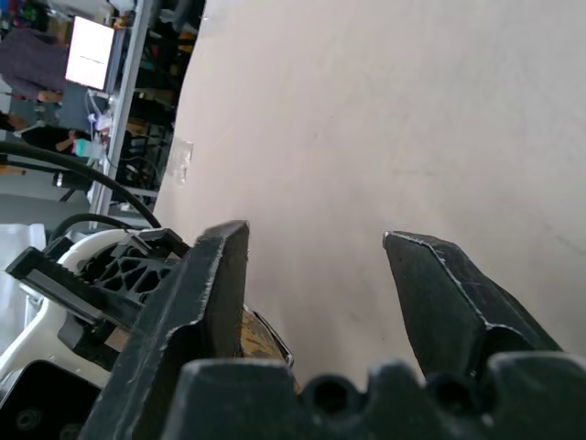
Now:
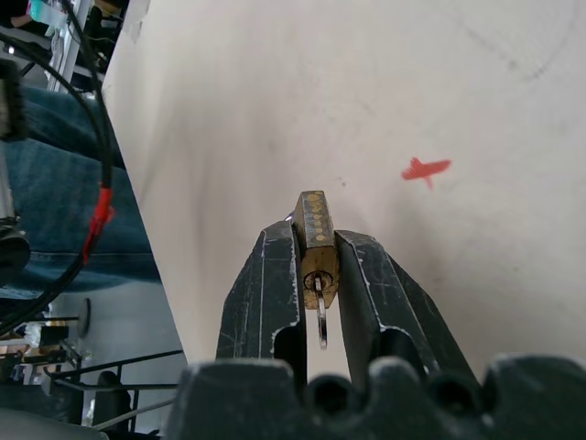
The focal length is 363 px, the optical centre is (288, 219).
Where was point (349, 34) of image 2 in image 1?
[436, 226]
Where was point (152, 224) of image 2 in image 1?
hidden
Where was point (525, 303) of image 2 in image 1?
out of view
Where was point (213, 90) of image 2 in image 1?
[286, 252]
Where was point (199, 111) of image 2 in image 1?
[272, 270]
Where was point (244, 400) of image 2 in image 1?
on the gripper
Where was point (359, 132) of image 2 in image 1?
hidden
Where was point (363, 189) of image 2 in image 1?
hidden
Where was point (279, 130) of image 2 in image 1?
[375, 310]
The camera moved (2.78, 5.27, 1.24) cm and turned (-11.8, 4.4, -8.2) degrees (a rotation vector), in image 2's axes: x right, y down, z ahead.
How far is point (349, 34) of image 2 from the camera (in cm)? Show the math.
In image 1: (436, 226)
Lens distortion: small
Without the rotation = (436, 226) rotated by (11.8, -4.4, 8.2) degrees = (409, 170)
Disparity in y = 170 - 34 = 136 px
Pixels from centre = 170 - 219 = -49 px
Depth = (focal length * move down - pixels from centre * move ahead) / disparity = (363 * 5.27 - (-49) * 1.24) / 136 = (1913.01 - (-60.76)) / 136 = 1973.77 / 136 = 14.5 cm
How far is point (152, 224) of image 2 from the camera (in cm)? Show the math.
In image 1: hidden, so can't triangulate
Depth: about 27.1 cm
